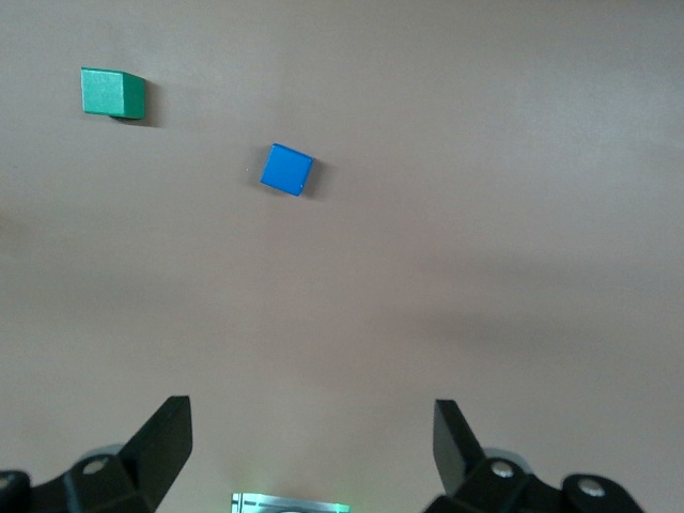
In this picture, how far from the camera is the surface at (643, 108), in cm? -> 52.5cm.
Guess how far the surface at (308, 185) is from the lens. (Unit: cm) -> 55.2cm.
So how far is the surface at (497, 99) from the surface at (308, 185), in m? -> 0.266m.
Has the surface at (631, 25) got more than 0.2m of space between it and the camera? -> Yes.
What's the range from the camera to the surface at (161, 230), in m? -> 0.567m.
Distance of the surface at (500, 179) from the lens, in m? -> 0.549m.
